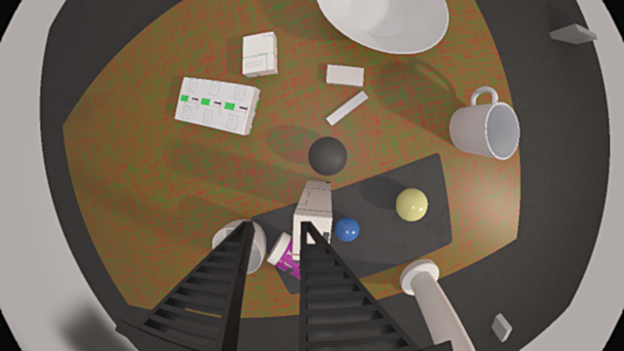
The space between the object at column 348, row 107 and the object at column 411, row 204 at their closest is 16.3 cm.
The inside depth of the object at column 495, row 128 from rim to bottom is 9.9 cm.
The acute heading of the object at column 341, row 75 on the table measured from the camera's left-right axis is 4 deg.
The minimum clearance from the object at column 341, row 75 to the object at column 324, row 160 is 9.1 cm.
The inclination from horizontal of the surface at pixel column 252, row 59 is 0 deg.
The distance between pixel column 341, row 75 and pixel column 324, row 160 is 14.8 cm.
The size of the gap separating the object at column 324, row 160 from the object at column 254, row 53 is 13.7 cm.
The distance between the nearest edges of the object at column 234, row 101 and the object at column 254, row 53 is 2.0 cm.
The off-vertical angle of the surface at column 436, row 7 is 40 deg.
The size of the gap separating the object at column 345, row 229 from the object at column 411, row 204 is 7.2 cm.
